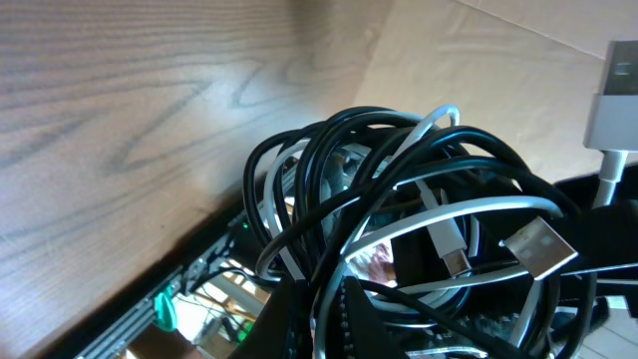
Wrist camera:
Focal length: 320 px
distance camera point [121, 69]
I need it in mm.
199 mm.
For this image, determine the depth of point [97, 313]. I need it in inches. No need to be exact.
12 in.
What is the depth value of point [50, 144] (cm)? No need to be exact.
18 cm.
